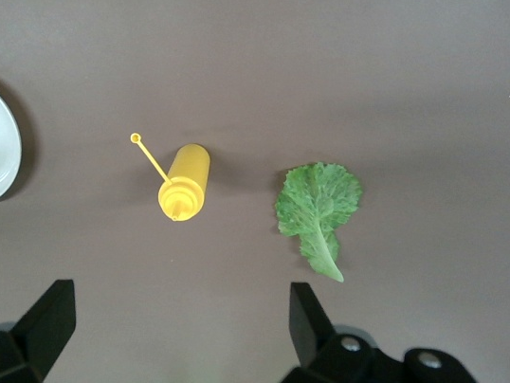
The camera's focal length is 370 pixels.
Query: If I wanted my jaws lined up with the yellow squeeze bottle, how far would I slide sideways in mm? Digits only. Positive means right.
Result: -15
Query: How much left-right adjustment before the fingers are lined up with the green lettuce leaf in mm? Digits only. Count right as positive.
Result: 159
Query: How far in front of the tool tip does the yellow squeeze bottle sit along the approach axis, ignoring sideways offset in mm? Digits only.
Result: 199
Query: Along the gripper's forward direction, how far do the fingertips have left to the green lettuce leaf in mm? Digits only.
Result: 324
